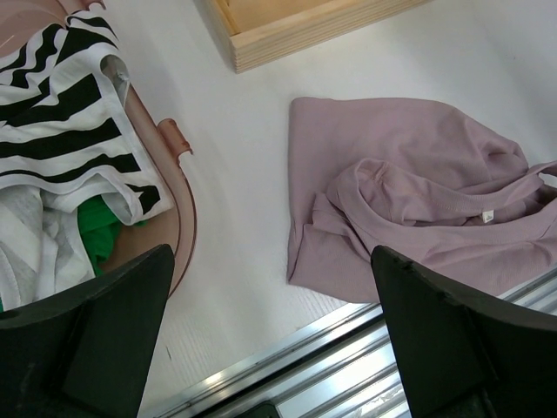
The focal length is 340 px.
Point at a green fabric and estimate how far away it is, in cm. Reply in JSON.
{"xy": [99, 225], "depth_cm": 32.4}
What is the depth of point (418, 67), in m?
0.46
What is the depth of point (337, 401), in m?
0.36
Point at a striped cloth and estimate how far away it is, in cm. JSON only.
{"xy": [72, 148], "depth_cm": 31.4}
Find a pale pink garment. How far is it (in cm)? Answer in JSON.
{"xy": [403, 174], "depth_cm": 38.7}
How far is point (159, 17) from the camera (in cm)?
45.6
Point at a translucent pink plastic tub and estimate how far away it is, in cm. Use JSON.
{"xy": [23, 17], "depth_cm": 38.6}
